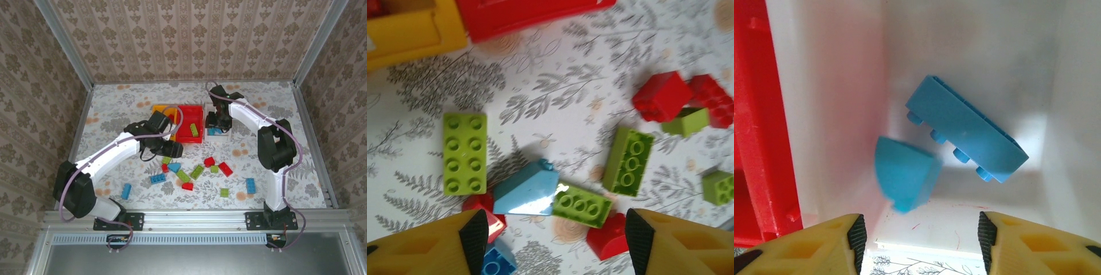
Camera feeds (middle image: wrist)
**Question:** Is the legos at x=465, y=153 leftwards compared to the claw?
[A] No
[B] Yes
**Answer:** [B]

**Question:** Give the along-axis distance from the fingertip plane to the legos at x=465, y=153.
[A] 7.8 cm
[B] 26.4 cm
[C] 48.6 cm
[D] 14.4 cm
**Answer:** [A]

